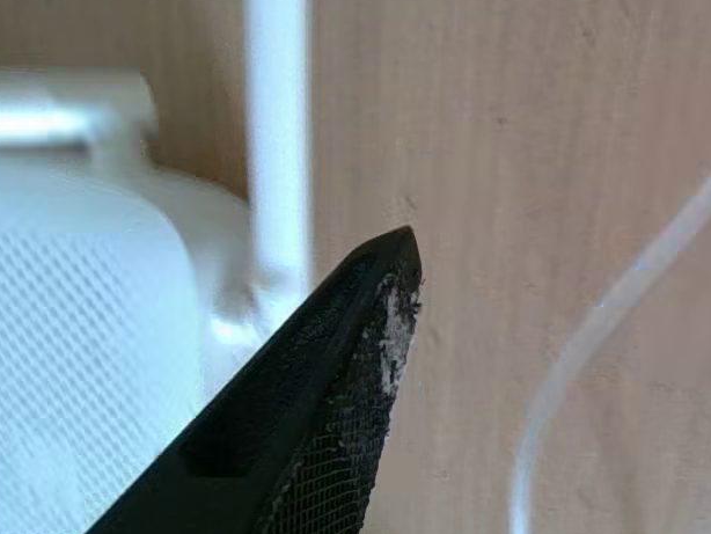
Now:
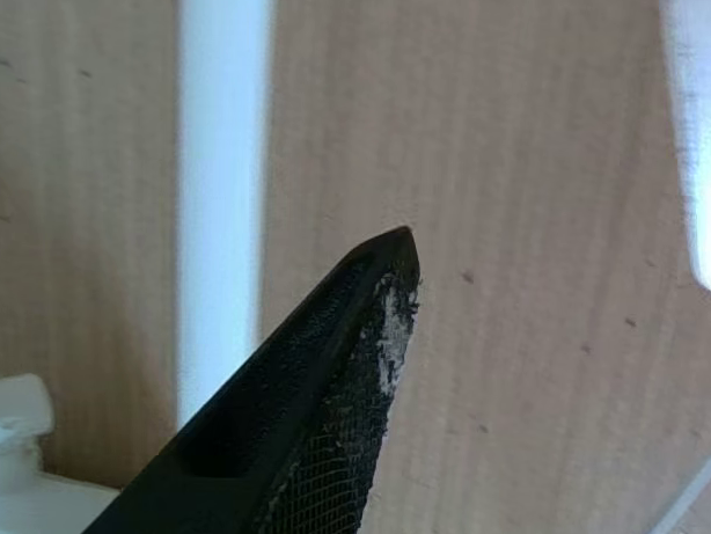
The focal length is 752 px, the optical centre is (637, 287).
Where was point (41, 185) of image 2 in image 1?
out of view
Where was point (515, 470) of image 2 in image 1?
[531, 158]
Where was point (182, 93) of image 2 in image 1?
out of view
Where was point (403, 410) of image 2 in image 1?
[436, 107]
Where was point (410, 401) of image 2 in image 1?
[441, 97]
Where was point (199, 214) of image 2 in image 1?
out of view
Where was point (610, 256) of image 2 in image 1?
out of view
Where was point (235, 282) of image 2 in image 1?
out of view
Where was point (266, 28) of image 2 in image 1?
out of view
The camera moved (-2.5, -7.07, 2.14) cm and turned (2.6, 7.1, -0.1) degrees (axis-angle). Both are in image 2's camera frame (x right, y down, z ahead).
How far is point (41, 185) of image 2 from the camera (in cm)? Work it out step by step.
Match in image 1: out of view, so can't triangulate
Estimated depth ≈ 17.2 cm
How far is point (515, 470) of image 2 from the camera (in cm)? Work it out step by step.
Match in image 1: (531, 158)
Lens distortion: small
Corrected for the turn = (531, 158) rotated by (-2.6, -7.1, 0.1) degrees = (435, 190)
Disparity in y = 190 - 470 = -280 px
Pixels from centre = 190 - 287 = -97 px
Depth = (focal length * move down - pixels from centre * move ahead) / disparity = (752 * (-7.07) - (-97) * 2.14) / (-280) = (-5316.64 - (-207.58)) / (-280) = -5109.06 / (-280) = 18.2 cm
